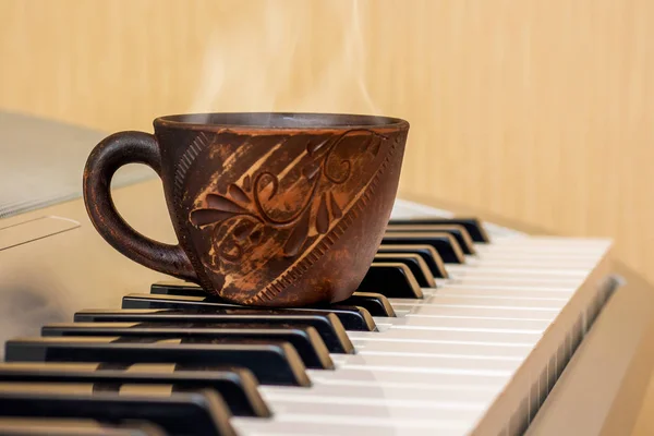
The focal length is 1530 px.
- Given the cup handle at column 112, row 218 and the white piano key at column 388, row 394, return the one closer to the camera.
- the white piano key
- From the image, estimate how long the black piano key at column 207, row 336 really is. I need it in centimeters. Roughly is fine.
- 9 centimeters
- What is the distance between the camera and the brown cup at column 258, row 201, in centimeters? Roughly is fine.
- 51 centimeters
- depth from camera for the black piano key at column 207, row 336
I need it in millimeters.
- 489 millimeters
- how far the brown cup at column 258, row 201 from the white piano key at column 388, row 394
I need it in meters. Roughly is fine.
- 0.09 meters
